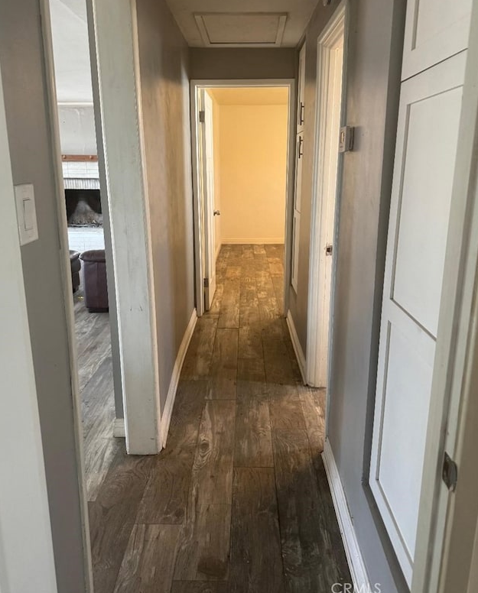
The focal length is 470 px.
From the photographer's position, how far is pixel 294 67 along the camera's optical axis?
3991 mm

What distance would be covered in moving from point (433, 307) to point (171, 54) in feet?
8.55

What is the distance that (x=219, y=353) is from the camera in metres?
3.67

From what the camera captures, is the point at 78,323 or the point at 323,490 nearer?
the point at 323,490

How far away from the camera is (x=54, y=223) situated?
1139 millimetres

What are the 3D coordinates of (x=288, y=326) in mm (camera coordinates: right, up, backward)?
(445, -270, -4214)

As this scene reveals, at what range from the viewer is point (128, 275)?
218 cm

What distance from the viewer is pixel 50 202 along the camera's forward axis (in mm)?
1111

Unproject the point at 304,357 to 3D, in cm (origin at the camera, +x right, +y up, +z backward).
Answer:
(45, -42, -328)

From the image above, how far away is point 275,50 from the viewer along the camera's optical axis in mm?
3964

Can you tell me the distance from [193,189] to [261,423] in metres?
2.34

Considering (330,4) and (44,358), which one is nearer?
(44,358)

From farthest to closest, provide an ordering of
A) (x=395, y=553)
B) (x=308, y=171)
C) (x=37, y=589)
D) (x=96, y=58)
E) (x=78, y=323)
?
(x=78, y=323)
(x=308, y=171)
(x=96, y=58)
(x=395, y=553)
(x=37, y=589)

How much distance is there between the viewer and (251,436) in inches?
100

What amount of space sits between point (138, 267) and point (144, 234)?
0.16 m

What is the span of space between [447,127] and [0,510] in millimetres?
1197

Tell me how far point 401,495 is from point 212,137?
4.65m

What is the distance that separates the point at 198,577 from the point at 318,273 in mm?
1795

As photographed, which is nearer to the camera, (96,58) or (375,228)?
(375,228)

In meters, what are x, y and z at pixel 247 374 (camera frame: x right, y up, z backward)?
(0.06, -0.55, -3.31)

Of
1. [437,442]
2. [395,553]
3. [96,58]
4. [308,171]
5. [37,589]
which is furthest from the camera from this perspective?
[308,171]

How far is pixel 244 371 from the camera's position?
336 cm

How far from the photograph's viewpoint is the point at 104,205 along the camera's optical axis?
86.0 inches
